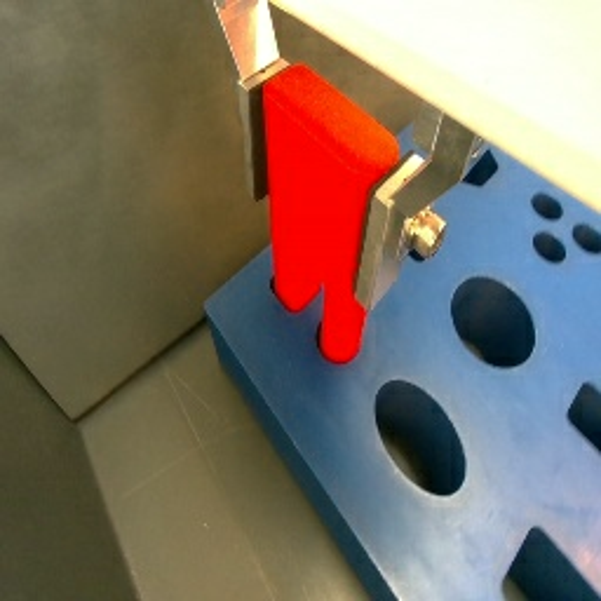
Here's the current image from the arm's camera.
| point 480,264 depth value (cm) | 20.6 |
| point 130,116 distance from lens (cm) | 21.2 |
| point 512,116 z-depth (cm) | 6.5 |
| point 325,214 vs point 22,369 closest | point 325,214 |
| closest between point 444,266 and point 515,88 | point 515,88 |
